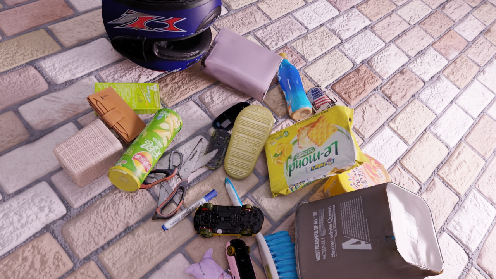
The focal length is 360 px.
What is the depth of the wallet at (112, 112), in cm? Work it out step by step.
Opposite edges: (95, 92), (136, 136)
True size across the line of sight ≈ 13.7 cm
Size in the image = √((136 - 95)² + (136 - 92)²) = 60 px
Distance from the camera = focal length × true size / size in the image = 360 × 13.7 / 60 = 82.2 cm
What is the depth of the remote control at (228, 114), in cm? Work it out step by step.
Opposite edges: (215, 129), (247, 102)
True size across the line of sight ≈ 11.2 cm
Size in the image = √((247 - 215)² + (129 - 102)²) = 42 px
Distance from the camera = focal length × true size / size in the image = 360 × 11.2 / 42 = 96.0 cm
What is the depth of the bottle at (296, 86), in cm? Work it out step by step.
Opposite edges: (281, 53), (303, 119)
True size across the line of sight ≈ 20.2 cm
Size in the image = √((303 - 281)² + (119 - 53)²) = 70 px
Distance from the camera = focal length × true size / size in the image = 360 × 20.2 / 70 = 103.9 cm
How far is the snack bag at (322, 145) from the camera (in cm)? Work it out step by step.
Opposite edges: (267, 167), (353, 133)
True size across the line of sight ≈ 22.0 cm
Size in the image = √((353 - 267)² + (167 - 133)²) = 92 px
Distance from the camera = focal length × true size / size in the image = 360 × 22.0 / 92 = 86.1 cm
